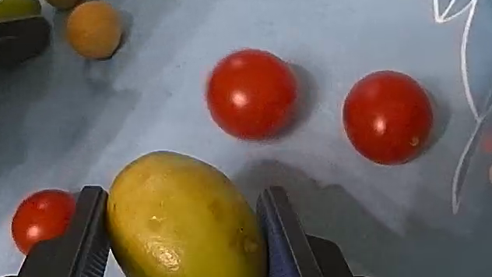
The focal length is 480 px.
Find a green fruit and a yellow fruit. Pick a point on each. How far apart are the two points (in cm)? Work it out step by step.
Green fruit: pixel (12, 3), depth ≈ 23.0 cm
Yellow fruit: pixel (93, 28), depth ≈ 20.7 cm
Gap in the image plane ≈ 5.0 cm
Depth gap = 23.0 - 20.7 = 2.3 cm
Straight-line distance = √(gap in the image plane² + depth gap²) = √(5.0² + 2.3²) = 5.5 cm
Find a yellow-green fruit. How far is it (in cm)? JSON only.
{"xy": [184, 232], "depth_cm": 9.6}
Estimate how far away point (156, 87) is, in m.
0.20
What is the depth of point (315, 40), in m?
0.18
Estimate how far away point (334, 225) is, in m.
0.14
